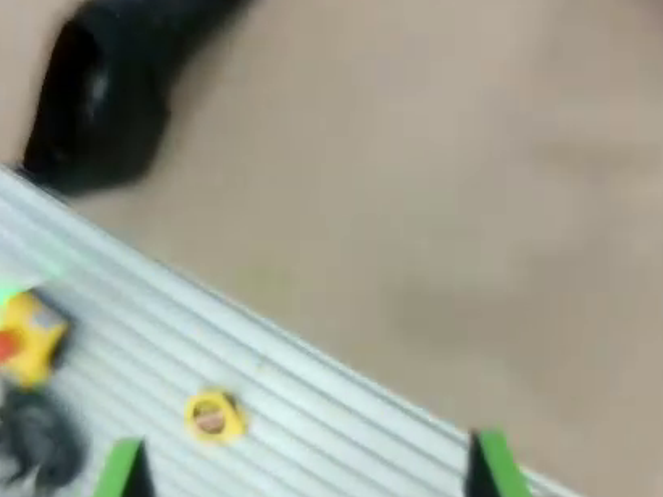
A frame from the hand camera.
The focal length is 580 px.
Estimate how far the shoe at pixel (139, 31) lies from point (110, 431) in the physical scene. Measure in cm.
51.4 cm.
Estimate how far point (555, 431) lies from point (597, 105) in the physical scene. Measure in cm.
21.3 cm.
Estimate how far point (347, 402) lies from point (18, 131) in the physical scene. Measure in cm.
39.1 cm.
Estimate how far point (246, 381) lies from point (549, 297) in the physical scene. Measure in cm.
33.9 cm.
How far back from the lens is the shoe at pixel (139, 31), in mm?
302 mm.
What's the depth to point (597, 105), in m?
0.322 m.
